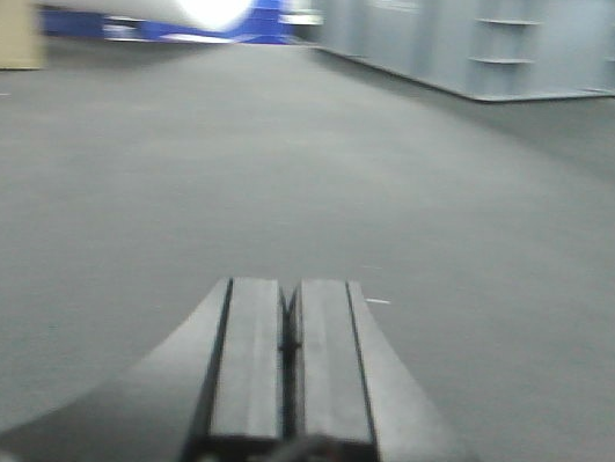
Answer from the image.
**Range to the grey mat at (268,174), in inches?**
23.1 in

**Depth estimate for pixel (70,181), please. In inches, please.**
20.4 in

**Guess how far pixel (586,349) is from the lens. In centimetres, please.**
36.8 cm

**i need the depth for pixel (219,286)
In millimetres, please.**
105 mm

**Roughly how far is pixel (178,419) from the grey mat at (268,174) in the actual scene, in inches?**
20.8 in

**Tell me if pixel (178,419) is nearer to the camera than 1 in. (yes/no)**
no

